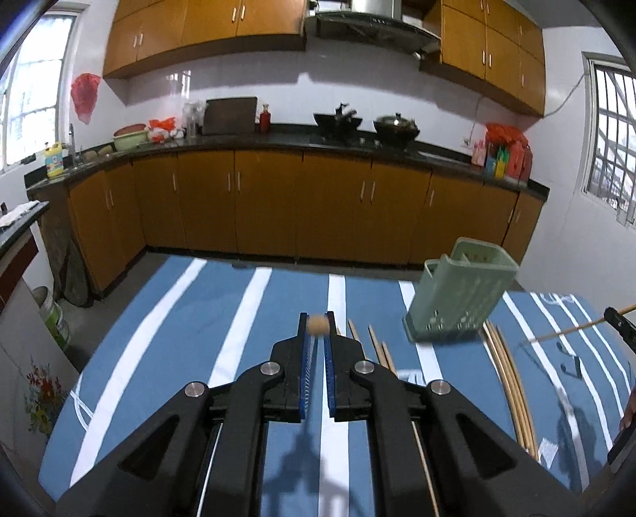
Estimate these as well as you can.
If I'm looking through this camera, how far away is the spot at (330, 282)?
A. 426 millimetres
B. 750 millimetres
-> A.
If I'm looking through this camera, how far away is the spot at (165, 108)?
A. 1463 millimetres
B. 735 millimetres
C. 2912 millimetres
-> A.
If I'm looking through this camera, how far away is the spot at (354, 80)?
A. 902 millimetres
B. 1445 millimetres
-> B.
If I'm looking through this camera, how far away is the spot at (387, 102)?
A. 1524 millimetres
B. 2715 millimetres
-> A.
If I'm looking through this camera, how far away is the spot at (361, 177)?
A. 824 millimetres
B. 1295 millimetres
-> B.
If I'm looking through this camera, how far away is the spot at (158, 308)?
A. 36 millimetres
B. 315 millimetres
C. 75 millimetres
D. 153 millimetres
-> B.
